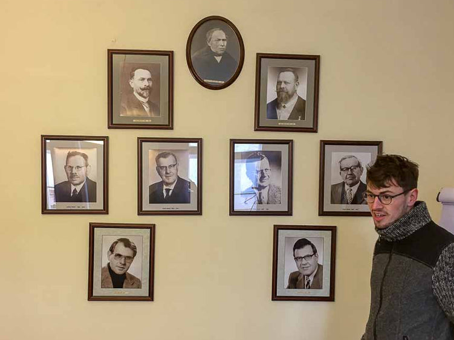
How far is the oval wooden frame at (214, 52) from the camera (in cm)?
210.9
